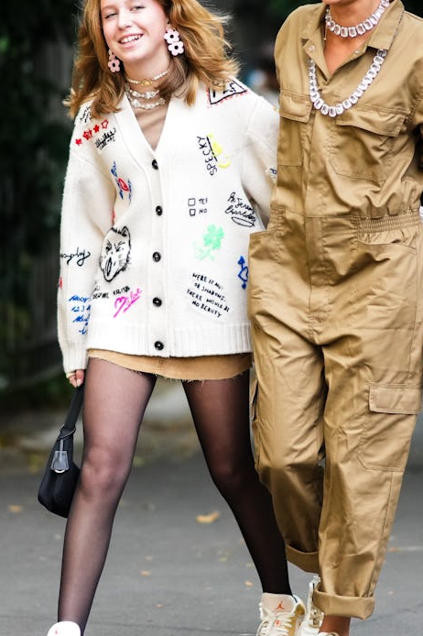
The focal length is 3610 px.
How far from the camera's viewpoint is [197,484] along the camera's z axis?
51.8ft

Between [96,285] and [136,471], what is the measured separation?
6.84 m

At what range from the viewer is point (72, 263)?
384 inches

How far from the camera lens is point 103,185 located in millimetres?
9743

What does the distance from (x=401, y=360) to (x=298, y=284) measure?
1.07 ft

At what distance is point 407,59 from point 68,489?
1.47 meters

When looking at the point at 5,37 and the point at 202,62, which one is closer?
the point at 202,62

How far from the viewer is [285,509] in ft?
30.5

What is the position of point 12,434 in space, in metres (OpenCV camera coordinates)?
(-1.02, 0.60, 18.47)

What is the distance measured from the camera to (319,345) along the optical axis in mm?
9084

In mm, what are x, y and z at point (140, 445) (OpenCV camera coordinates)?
(-353, 636, 18009)

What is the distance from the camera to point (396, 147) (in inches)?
356

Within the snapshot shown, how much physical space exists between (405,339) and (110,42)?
117 cm

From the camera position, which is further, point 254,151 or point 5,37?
point 5,37

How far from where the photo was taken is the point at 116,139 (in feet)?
31.3

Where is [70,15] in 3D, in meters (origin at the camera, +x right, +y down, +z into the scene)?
(-0.67, -1.44, 17.20)

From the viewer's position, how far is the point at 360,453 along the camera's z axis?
9054 millimetres

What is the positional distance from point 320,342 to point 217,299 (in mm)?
515

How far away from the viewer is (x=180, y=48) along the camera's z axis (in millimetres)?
9528

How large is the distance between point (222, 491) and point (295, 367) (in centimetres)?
81

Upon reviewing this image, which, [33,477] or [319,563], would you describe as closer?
[319,563]
